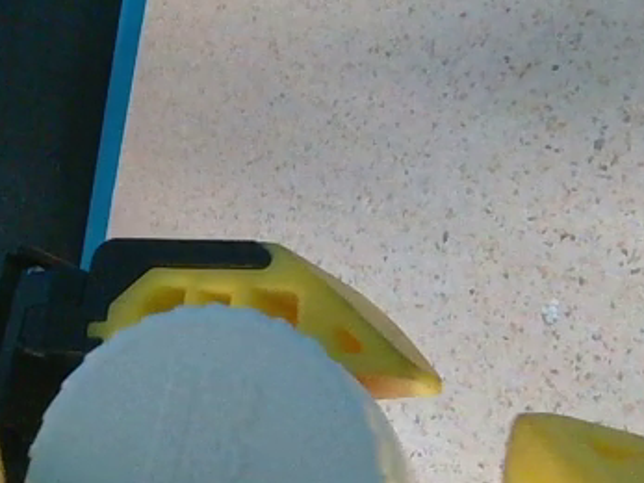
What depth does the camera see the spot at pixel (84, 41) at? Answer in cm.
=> 68.1 cm
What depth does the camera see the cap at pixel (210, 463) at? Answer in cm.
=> 8.0 cm
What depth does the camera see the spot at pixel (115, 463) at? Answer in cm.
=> 8.0 cm
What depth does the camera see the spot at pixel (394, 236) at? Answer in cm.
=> 38.3 cm
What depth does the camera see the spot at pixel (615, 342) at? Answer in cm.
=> 29.2 cm
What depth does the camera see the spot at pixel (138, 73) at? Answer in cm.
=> 63.4 cm
